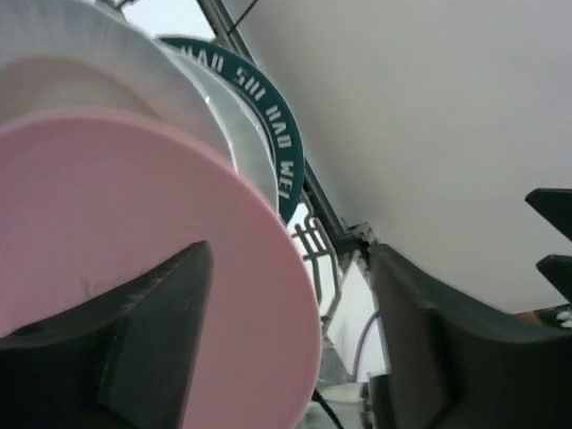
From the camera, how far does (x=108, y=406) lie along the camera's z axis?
3.06 inches

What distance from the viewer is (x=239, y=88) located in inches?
11.99

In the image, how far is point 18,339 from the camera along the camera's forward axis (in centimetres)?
6.8

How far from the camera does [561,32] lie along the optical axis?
622mm

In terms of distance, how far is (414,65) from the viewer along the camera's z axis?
0.729m

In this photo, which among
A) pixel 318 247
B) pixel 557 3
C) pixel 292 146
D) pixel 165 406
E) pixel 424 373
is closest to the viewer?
pixel 424 373

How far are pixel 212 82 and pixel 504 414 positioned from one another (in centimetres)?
21.3

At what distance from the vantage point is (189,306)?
0.129 metres

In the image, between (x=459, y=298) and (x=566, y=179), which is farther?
(x=566, y=179)

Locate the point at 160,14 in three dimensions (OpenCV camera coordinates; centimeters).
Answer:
(-16.0, -25.6, 52.6)

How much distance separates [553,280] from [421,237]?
0.644 meters

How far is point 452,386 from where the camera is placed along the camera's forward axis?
0.071 meters

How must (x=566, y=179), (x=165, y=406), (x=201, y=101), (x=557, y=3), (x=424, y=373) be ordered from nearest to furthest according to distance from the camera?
(x=424, y=373)
(x=165, y=406)
(x=201, y=101)
(x=557, y=3)
(x=566, y=179)

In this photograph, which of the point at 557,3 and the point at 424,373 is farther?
the point at 557,3

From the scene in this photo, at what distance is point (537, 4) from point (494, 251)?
0.456m

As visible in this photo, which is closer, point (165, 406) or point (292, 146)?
point (165, 406)

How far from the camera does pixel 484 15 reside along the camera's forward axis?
0.654 meters

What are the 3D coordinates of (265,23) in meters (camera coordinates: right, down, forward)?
(-0.040, -0.371, 0.795)

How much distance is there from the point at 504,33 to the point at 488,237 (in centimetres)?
38.6

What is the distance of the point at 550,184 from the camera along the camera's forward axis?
72.5 cm

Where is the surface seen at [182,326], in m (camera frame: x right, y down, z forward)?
(-0.030, 0.032, 0.123)

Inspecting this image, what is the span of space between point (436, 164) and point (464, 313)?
2.512ft

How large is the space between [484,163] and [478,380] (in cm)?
78.7
